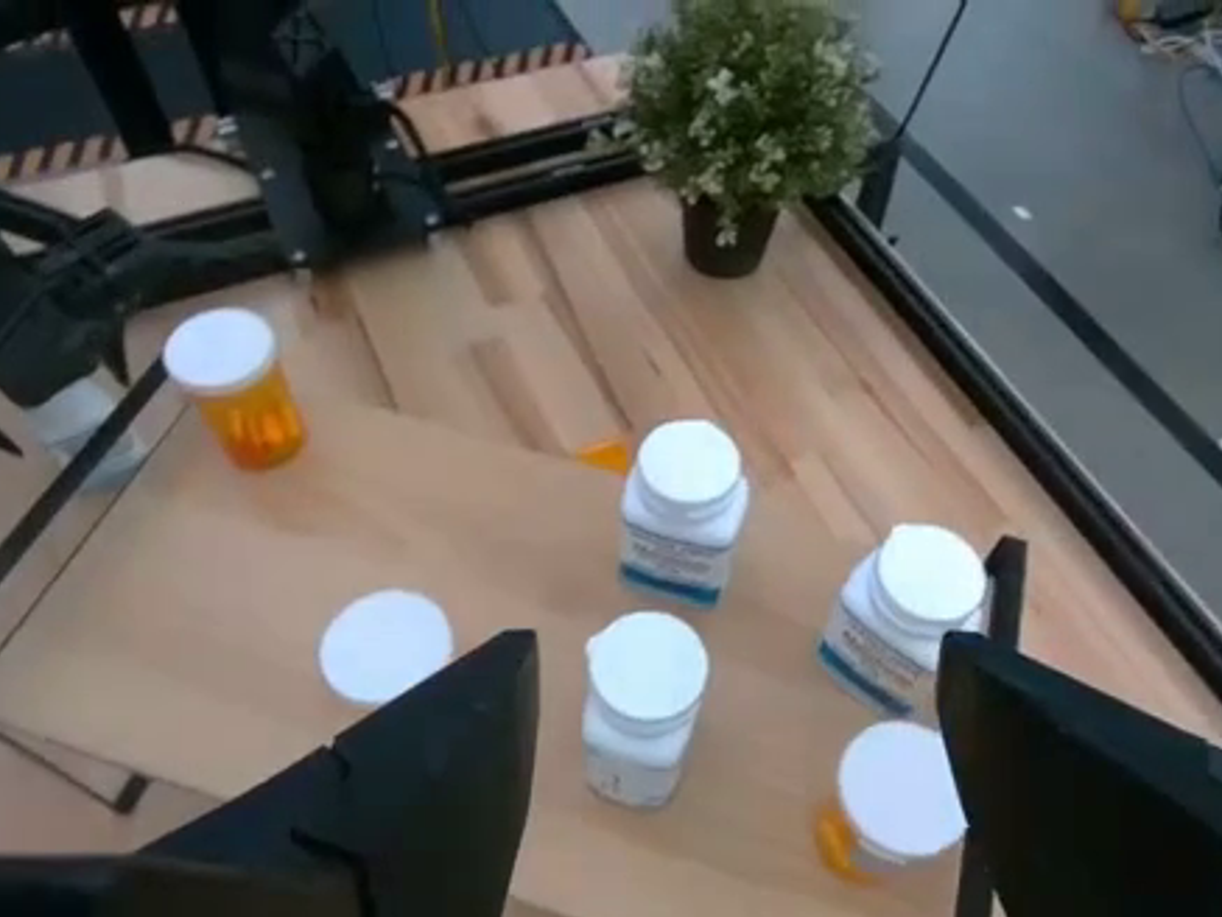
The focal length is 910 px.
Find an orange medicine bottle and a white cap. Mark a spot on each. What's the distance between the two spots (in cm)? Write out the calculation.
Orange medicine bottle: pixel (219, 353), depth: about 38.7 cm
White cap: pixel (387, 638), depth: about 31.8 cm
Gap across the image: about 14.6 cm
Depth gap = 38.7 - 31.8 = 6.9 cm
Total distance = sqrt(gap across the image^2 + depth gap^2) = sqrt(14.6^2 + 6.9^2) = 16.1 cm
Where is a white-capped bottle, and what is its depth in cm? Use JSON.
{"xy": [915, 585], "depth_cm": 32.3}
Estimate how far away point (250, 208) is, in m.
0.734
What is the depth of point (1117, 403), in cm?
181.4
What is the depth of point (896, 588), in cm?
32.2
